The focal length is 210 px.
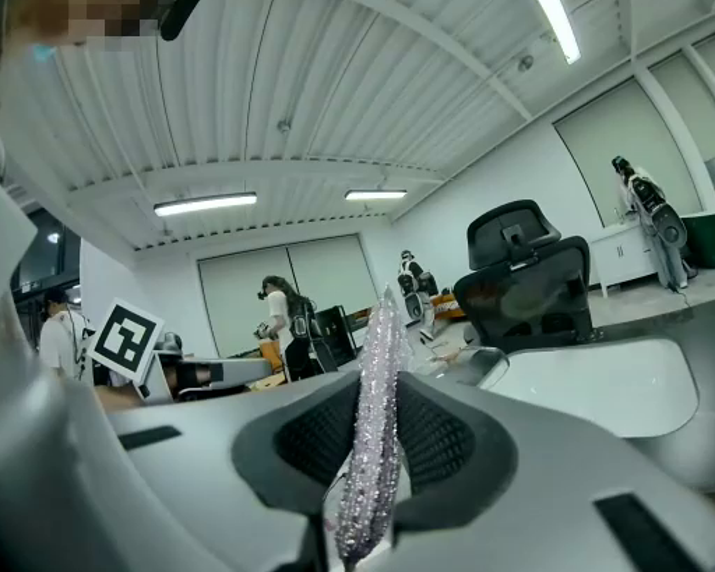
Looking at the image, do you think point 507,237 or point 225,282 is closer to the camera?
point 507,237

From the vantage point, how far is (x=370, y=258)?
16.518 feet

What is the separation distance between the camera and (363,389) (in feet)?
0.319

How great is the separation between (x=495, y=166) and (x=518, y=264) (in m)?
3.592

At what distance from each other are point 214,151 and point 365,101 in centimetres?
169.9

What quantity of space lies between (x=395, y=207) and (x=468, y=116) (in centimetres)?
297.5

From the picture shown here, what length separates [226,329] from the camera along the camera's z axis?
12.141ft

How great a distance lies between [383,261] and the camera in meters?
5.156

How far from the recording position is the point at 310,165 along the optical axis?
2.485m

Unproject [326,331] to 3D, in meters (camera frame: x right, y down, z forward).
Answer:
(-0.607, 0.869, 4.019)

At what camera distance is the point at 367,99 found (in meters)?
1.713

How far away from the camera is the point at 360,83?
1488 millimetres

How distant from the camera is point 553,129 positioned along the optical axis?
1.854 metres

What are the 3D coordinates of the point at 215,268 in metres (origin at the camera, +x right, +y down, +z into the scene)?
(-2.781, -0.304, 3.782)

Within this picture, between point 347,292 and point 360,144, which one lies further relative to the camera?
point 347,292

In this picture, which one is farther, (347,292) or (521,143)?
(347,292)

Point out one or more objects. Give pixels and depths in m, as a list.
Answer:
- cloth [369, 422]: 0.091 m

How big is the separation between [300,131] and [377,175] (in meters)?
1.390
